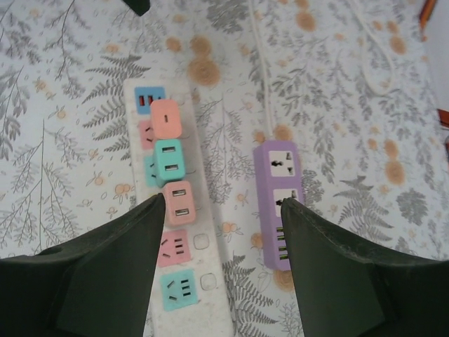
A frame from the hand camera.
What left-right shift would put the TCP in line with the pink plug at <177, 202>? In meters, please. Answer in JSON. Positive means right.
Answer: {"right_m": -0.043}
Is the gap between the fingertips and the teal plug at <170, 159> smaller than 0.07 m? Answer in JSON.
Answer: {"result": false}
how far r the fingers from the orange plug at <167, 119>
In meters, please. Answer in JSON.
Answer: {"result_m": 0.154}
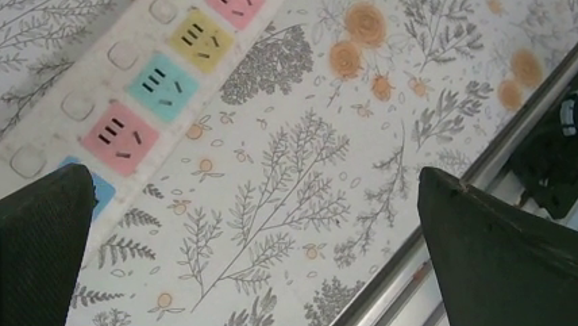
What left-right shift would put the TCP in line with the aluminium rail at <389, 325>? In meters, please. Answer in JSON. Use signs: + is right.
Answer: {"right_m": 0.100}
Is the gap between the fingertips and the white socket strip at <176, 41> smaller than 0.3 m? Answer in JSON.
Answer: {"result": true}
